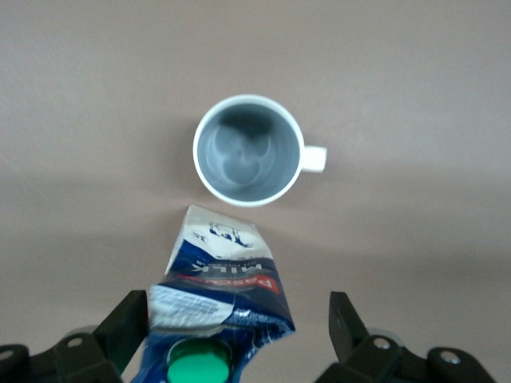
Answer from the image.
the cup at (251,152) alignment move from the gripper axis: Right 0.3 cm; up 9.2 cm
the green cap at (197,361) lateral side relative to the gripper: Left
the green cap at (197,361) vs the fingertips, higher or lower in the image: Lower
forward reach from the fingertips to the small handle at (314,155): 9.1 cm
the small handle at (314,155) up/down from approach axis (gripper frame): Up 8.6 cm
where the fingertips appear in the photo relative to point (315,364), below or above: Above
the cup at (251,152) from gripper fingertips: 18.7 cm
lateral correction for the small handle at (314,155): Right
